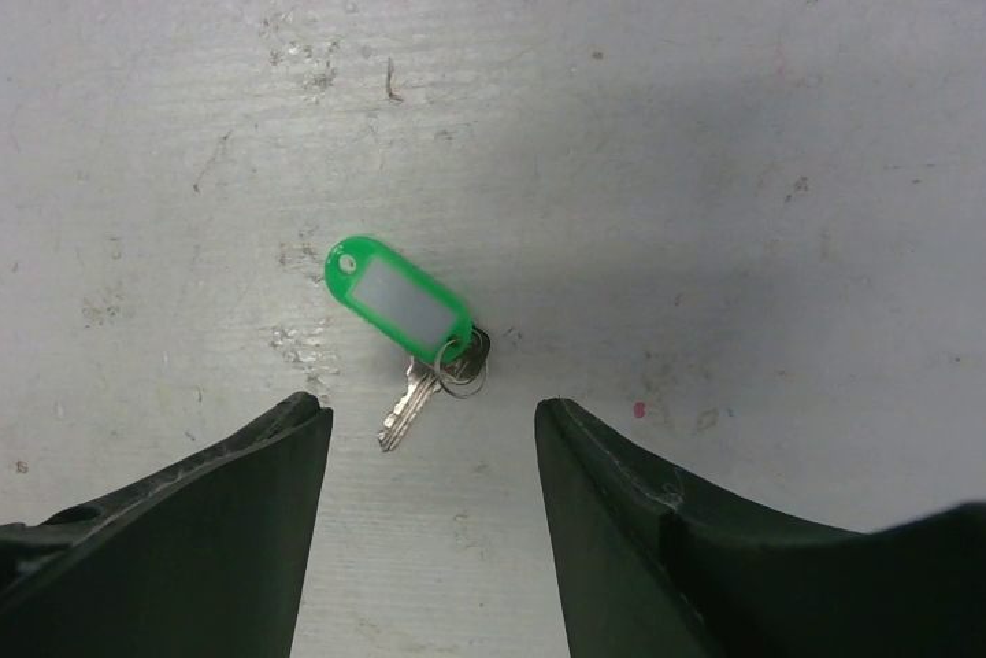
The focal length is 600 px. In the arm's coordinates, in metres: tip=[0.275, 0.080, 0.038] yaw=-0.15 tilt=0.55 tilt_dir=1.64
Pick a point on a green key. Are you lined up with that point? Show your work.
Green key: pixel (378, 284)
Spot straight below the gripper: (444, 351)
Gap right in the image ≈ -0.020 m
Gap up in the image ≈ 0.019 m
Image right, in the arm's axes = (cos(yaw), sin(yaw)) = (cos(-0.15), sin(-0.15)) = (0.989, -0.149)
Image up, in the arm's axes = (-sin(yaw), cos(yaw)) = (0.149, 0.989)
Move = gap right × image right + gap up × image up = -0.020 × (0.989, -0.149) + 0.019 × (0.149, 0.989) = (-0.017, 0.022) m
Goal = tip + move = (0.275, 0.080) + (-0.017, 0.022) = (0.258, 0.102) m
Length of the move = √((-0.017)² + 0.022²) = 0.028 m
Lined up (within 0.02 m)? 0.028 ≥ 0.02, so no
